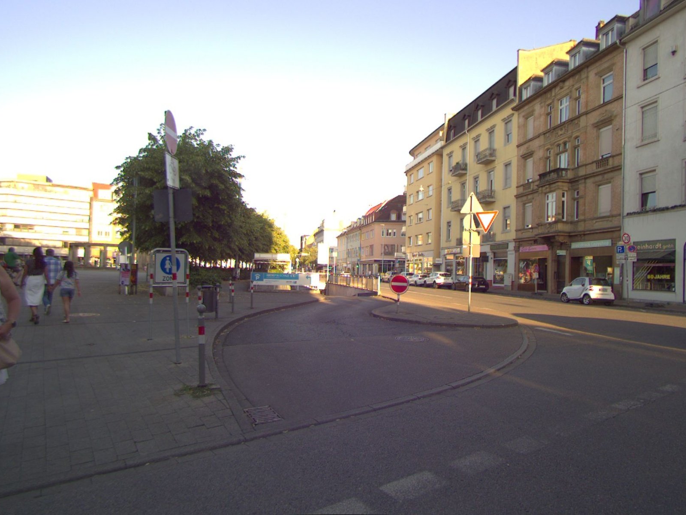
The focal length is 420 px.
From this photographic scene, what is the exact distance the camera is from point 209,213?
18256mm

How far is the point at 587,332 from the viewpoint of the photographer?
10763 millimetres

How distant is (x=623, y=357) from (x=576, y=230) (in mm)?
25543

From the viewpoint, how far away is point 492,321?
11928mm

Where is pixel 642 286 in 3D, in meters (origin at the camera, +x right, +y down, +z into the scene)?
(17.76, 1.67, 25.05)

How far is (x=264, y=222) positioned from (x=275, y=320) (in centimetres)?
4002

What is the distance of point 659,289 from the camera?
947 inches

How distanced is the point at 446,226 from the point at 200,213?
39472mm

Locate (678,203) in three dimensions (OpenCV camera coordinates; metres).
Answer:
(18.31, -2.85, 23.13)

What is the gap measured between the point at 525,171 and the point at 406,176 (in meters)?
30.7

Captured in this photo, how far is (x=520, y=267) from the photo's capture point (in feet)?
121

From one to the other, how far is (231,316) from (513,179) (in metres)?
33.5

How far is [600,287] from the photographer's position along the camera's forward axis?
2383cm

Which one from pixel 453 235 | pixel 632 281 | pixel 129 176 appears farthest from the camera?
pixel 453 235

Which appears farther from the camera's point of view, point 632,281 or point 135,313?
point 632,281

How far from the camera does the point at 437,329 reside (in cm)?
1065

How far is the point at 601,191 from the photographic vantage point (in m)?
28.7

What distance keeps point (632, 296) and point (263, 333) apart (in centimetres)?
2538

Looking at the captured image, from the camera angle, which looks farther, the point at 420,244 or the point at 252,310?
the point at 420,244

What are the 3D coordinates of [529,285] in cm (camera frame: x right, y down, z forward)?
(1570, 226, 3566)

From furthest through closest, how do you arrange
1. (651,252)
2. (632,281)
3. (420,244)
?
1. (420,244)
2. (632,281)
3. (651,252)

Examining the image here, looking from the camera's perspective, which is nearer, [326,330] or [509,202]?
[326,330]

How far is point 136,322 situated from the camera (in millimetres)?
9991
